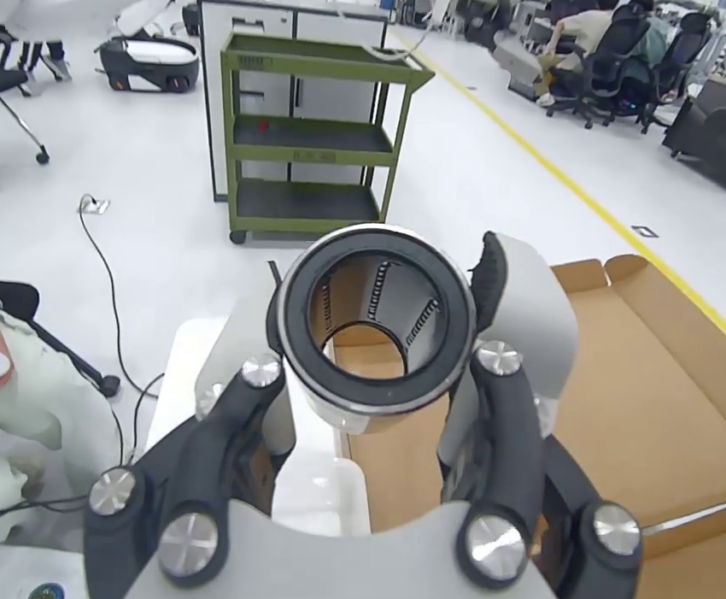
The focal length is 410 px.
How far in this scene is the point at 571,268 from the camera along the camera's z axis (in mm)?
593

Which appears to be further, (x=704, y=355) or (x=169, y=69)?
(x=169, y=69)

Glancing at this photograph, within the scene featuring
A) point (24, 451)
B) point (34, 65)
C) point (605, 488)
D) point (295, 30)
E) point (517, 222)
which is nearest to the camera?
point (605, 488)

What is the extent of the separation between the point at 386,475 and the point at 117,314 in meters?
1.264

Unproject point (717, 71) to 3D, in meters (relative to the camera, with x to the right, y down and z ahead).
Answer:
(3.131, -1.992, 3.242)

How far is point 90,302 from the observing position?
1408 millimetres

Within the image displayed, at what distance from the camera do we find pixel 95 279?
4.902 feet

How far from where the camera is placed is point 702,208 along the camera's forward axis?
2678 millimetres

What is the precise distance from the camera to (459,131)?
3.061 metres

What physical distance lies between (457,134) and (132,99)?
2433 millimetres

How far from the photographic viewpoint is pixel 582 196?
249.4cm

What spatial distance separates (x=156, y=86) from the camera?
2.981m

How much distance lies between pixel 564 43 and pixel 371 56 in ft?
10.962

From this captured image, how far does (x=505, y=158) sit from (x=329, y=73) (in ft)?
6.052

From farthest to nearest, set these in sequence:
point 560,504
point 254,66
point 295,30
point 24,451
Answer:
1. point 295,30
2. point 254,66
3. point 24,451
4. point 560,504

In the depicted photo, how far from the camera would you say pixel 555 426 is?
47.4 cm

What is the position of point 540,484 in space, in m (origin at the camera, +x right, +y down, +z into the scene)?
(0.029, 0.031, 0.070)

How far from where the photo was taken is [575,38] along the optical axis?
3602 mm

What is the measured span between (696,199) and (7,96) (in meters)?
4.981

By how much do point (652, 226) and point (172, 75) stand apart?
3.485 meters

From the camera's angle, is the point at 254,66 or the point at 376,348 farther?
the point at 254,66

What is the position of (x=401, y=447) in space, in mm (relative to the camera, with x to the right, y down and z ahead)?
(43, 179, 514)
